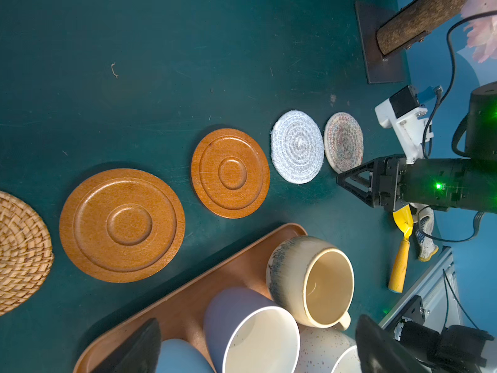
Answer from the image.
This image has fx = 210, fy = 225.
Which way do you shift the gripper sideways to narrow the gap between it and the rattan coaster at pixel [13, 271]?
Left.
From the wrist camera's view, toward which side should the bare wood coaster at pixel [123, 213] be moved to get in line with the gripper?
Right.
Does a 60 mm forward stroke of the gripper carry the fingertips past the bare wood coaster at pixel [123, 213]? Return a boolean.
False
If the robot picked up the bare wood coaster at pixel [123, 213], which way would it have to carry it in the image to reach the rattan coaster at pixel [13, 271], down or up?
Down.
